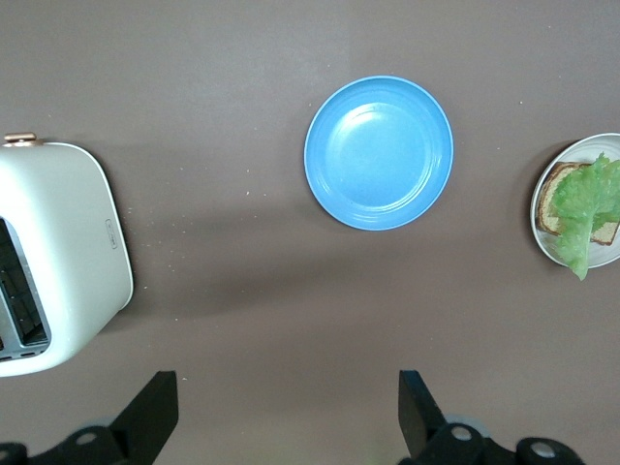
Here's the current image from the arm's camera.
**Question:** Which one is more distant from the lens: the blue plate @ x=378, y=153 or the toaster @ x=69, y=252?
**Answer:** blue plate

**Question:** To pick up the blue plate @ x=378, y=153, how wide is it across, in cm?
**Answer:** 19.9

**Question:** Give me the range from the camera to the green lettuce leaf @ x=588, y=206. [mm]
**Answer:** 506

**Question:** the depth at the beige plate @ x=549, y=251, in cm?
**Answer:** 54.7

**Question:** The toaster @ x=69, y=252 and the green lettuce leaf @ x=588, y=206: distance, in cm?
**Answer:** 63.4

